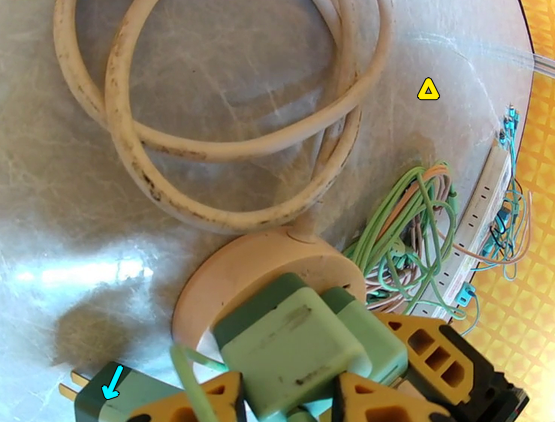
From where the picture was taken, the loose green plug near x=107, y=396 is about 9.1 cm away.
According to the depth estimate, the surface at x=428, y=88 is 19.2 cm from the camera.
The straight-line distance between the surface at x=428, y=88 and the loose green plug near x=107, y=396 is 25.5 cm.
